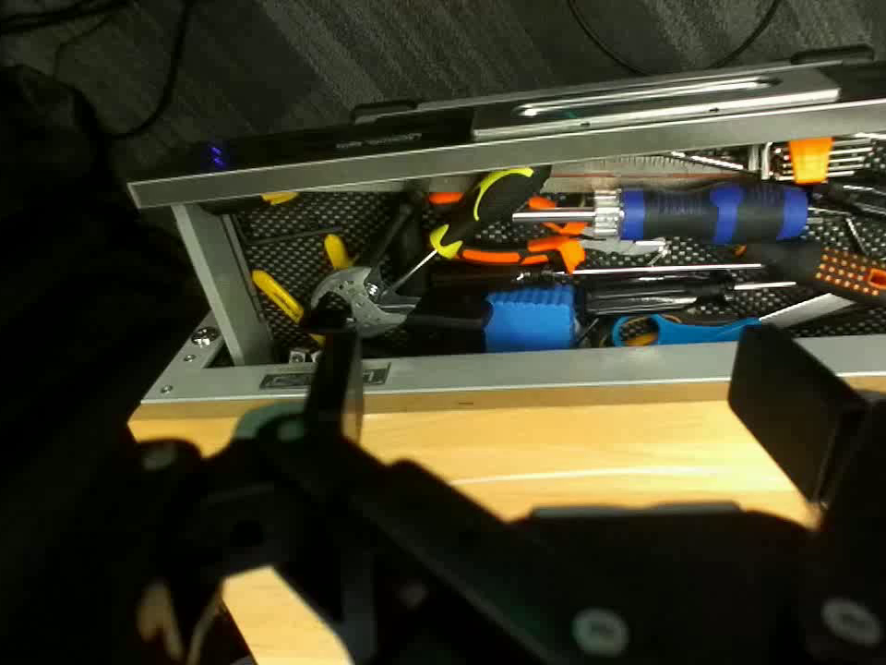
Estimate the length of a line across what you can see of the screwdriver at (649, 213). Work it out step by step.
Physical size ≈ 19.3 cm
Endpoints: (516, 213), (808, 213)
Size in the image = 808 - 516 = 292 px
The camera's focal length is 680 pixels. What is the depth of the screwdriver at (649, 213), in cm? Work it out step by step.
Depth = focal length * physical size / size in the image = 680 * 19.3 / 292 = 44.9 cm
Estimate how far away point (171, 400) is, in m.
0.505
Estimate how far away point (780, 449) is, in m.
0.143
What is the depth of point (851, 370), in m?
0.452
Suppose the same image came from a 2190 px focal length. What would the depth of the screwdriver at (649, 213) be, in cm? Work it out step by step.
Depth = focal length * physical size / size in the image = 2190 * 19.3 / 292 = 144.8 cm
